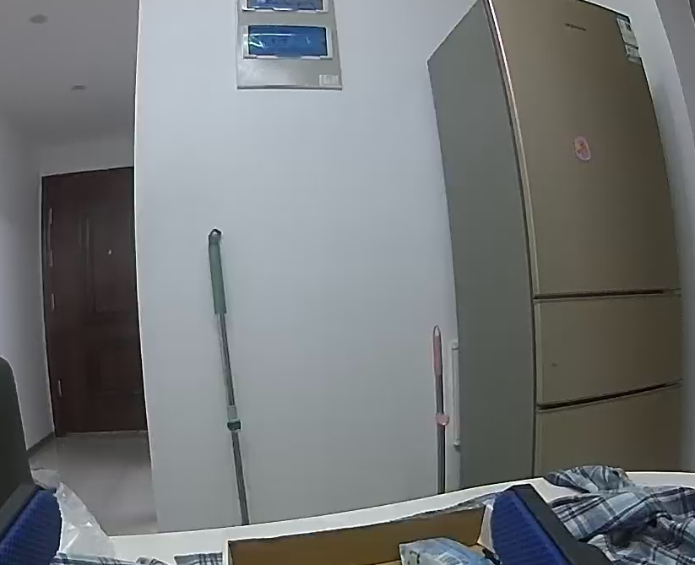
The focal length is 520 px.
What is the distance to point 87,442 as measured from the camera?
3.50m

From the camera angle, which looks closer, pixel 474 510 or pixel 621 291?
pixel 474 510

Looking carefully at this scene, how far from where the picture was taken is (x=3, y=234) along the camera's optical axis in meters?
3.00

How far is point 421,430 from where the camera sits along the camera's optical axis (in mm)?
1563

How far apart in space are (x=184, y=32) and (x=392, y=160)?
0.79 m

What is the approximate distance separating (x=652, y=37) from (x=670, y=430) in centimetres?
130.9

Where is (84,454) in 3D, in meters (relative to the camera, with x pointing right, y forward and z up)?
(-1.854, 3.193, -1.205)

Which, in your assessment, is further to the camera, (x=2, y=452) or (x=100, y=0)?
(x=100, y=0)

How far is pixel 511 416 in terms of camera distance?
1271 millimetres

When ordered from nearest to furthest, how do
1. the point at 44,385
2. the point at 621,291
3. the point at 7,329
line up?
the point at 621,291 < the point at 7,329 < the point at 44,385

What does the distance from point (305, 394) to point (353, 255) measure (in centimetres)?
43.6

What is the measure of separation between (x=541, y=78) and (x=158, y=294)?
1193mm

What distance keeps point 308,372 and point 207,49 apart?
106.1 cm

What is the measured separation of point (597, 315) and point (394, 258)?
25.37 inches

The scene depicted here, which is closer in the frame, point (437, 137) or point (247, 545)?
point (247, 545)

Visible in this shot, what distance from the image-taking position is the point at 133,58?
2.67 metres

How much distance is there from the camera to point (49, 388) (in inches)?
144.83

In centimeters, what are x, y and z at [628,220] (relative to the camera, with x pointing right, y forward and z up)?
(73.2, 120.3, 17.6)

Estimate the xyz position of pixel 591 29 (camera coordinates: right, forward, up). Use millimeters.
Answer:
(703, 1226, 718)

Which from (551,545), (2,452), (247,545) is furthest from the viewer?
(2,452)

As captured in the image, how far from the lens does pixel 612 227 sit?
1187 mm

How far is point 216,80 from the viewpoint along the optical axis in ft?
4.92

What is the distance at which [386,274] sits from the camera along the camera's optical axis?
62.01 inches
